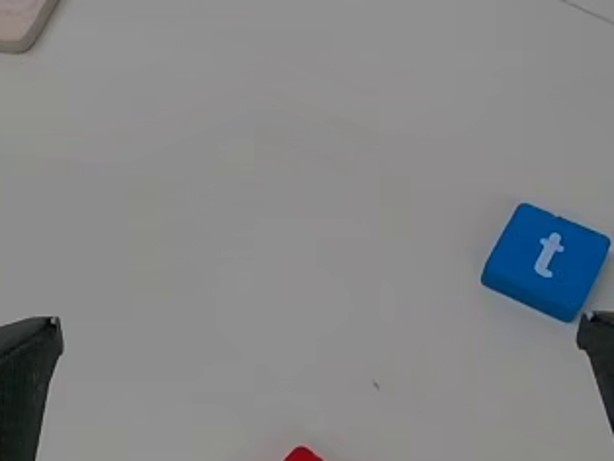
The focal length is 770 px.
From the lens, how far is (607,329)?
0.337 ft

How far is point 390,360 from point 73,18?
0.222 meters

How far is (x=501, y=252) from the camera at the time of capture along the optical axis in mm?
252

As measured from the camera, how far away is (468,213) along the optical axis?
28.2 cm

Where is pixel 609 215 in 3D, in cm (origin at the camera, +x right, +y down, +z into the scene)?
(10.5, -0.5, 27.9)

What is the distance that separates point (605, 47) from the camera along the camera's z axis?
1.122 feet

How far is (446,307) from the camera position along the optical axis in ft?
0.836

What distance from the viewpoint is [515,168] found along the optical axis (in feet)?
0.969

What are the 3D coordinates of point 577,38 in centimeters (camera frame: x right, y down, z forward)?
(11.6, -8.3, 34.5)

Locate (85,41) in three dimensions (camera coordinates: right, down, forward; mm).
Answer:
(-100, -85, 345)

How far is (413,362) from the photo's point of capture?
24.3 cm

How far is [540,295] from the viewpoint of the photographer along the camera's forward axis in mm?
244

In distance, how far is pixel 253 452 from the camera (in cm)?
22.7
